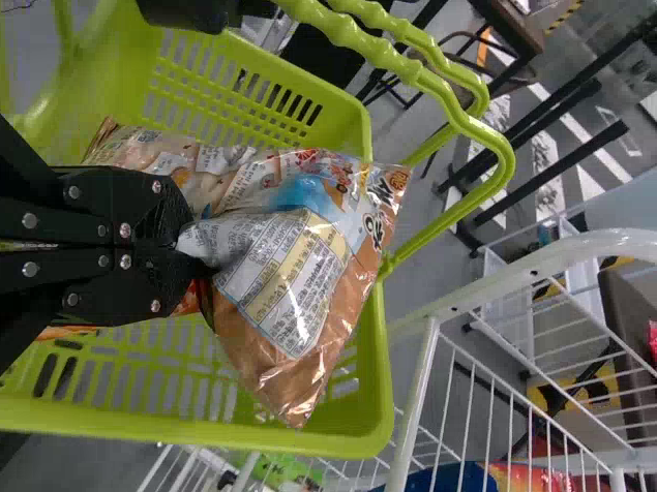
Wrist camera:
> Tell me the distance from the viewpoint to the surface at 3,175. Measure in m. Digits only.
0.10
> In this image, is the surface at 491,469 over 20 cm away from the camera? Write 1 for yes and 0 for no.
1
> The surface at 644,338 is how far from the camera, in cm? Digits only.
105
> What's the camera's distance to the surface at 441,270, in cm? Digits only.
196
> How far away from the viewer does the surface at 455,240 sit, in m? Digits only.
2.17
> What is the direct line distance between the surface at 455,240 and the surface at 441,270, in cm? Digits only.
29
